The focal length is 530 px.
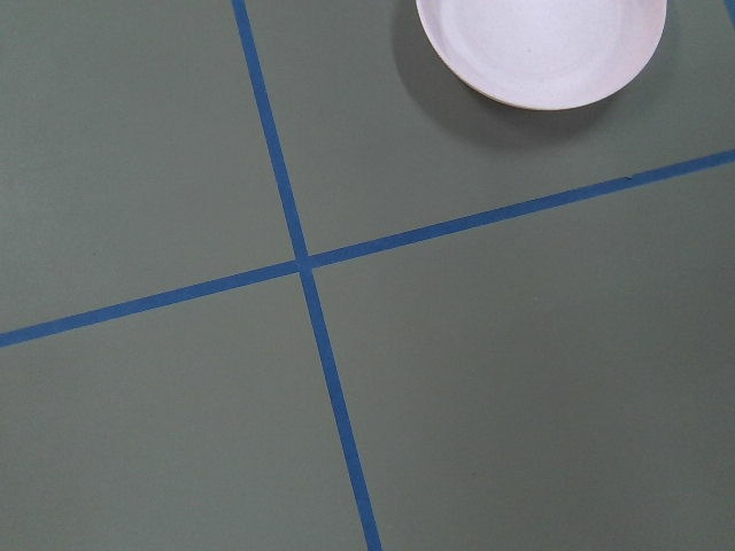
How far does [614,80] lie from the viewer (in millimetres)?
421

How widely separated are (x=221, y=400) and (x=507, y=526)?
23.4cm

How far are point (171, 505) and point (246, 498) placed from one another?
0.182ft

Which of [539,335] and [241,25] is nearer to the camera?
[539,335]

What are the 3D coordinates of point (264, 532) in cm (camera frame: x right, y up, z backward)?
(-7.6, -18.8, -39.4)

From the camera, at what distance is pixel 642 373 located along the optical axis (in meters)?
0.413

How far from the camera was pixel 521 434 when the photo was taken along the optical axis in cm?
40.6

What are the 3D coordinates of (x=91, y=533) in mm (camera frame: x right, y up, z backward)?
(-204, -189, -391)

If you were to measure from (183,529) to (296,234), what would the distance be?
0.775ft

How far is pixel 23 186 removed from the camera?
1.391ft

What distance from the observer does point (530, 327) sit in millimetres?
416

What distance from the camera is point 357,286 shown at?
41.8 centimetres

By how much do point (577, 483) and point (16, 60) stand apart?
0.561 meters

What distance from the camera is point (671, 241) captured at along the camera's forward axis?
0.427 metres

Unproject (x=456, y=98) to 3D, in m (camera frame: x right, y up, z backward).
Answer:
(0.073, 0.148, -0.439)

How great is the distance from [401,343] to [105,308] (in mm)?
231

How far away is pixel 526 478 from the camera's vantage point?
0.402 metres

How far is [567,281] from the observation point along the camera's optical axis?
0.421 meters

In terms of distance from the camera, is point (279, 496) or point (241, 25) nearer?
point (279, 496)

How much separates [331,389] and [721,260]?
0.328m

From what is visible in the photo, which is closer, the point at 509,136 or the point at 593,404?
the point at 593,404
